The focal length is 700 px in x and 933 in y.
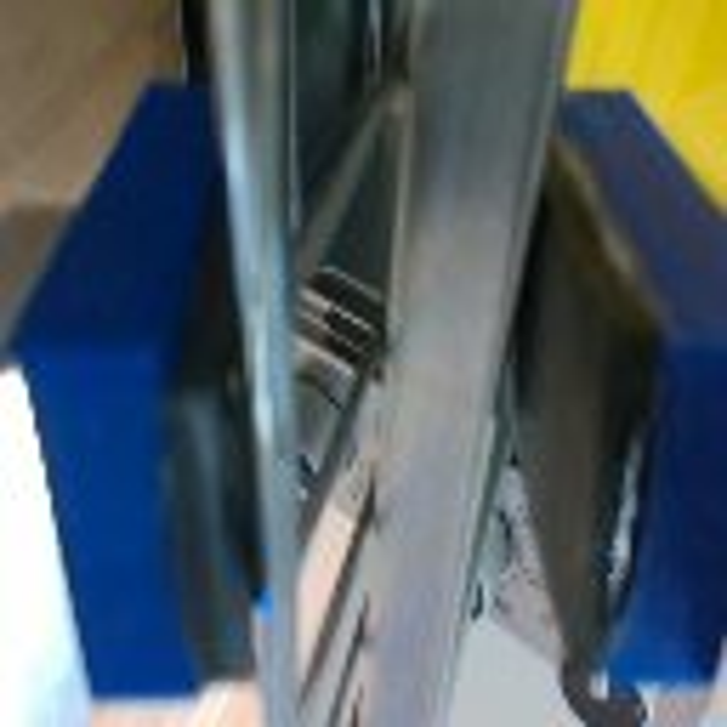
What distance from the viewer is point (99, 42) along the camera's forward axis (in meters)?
0.21

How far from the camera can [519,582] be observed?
0.903ft

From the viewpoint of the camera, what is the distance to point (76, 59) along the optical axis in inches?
8.06

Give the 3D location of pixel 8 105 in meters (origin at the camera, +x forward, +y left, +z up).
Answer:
(0.193, 0.097, 0.052)

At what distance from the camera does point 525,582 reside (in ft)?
0.90

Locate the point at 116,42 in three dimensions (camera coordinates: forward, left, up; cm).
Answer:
(21.4, 7.5, 7.2)

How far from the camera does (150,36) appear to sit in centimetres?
22.5

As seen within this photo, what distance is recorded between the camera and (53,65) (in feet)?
0.66

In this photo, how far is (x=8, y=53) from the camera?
0.19m

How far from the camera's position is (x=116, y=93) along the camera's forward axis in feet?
0.71

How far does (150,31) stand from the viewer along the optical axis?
0.738 ft
